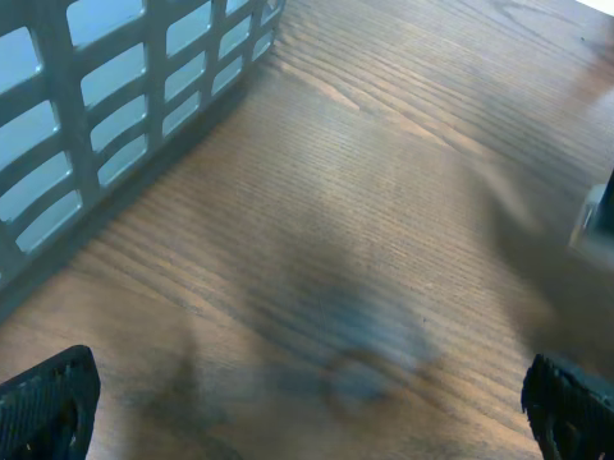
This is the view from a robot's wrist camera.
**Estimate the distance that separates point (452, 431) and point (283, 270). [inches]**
~4.3 inches

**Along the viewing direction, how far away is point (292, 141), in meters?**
~0.262 meters

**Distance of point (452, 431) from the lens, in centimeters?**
~18.9 centimeters

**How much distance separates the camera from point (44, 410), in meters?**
~0.068 meters

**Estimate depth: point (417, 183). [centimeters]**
~26.6 centimeters

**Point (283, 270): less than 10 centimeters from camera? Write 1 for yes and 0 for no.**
0

